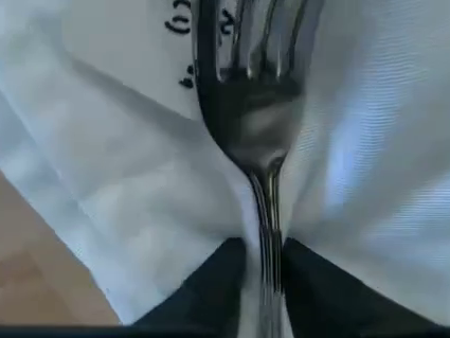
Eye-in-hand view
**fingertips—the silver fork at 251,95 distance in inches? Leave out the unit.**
2

